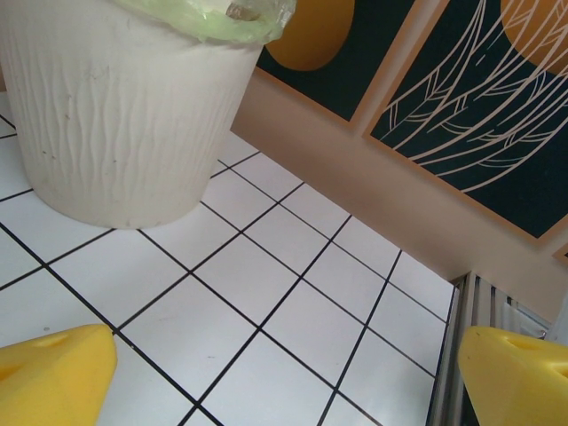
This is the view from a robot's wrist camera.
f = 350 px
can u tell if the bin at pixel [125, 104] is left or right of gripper The answer is left.
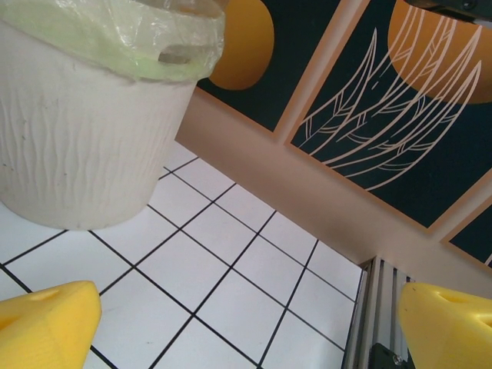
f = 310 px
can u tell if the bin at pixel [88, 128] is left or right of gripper The answer is left.
